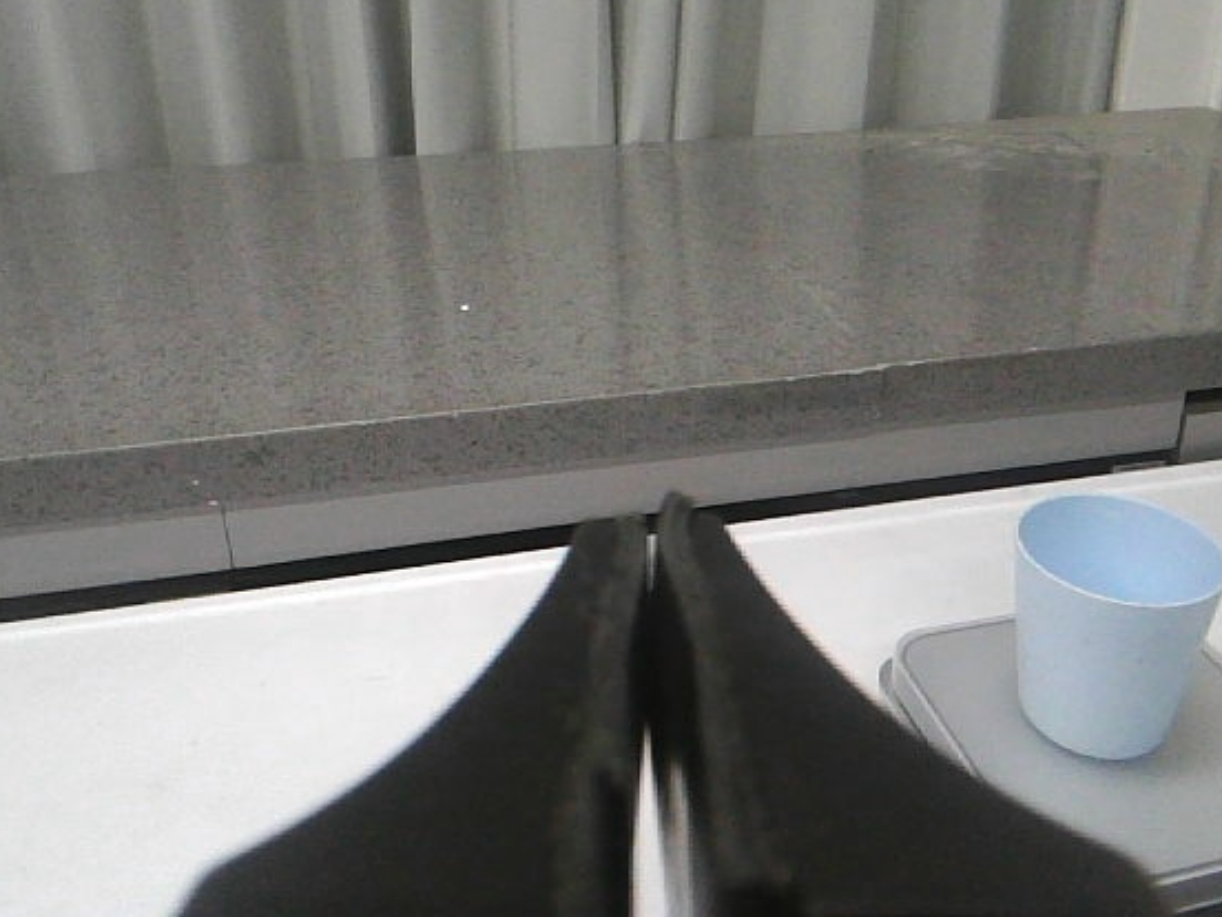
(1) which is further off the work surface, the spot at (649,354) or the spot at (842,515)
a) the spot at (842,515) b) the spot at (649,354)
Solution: b) the spot at (649,354)
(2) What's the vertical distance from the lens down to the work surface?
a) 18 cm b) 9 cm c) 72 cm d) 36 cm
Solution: d) 36 cm
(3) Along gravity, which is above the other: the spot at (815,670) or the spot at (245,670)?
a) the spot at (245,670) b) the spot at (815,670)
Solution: b) the spot at (815,670)
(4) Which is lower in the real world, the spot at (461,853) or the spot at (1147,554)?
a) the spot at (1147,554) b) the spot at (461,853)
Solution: a) the spot at (1147,554)
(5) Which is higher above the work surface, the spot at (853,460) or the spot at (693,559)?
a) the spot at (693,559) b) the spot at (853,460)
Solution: a) the spot at (693,559)
